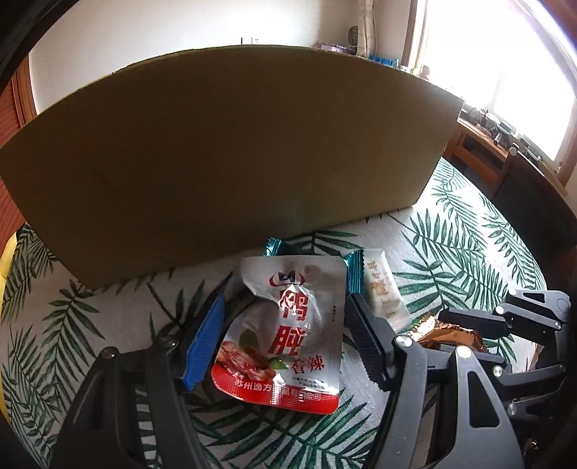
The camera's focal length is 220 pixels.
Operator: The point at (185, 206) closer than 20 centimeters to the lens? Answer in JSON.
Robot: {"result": true}
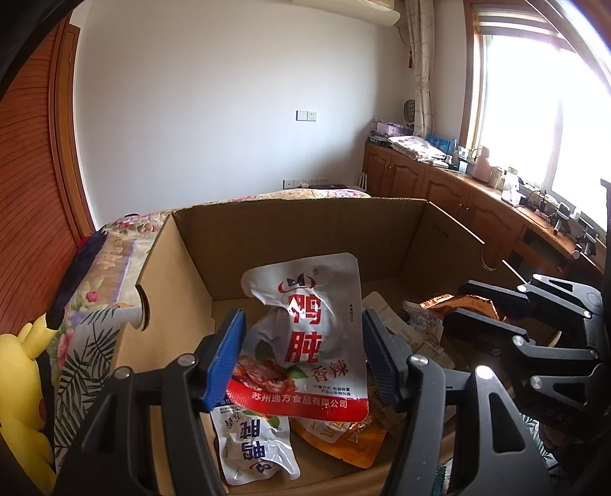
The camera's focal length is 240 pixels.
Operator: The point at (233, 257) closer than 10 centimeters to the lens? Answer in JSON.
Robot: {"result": false}
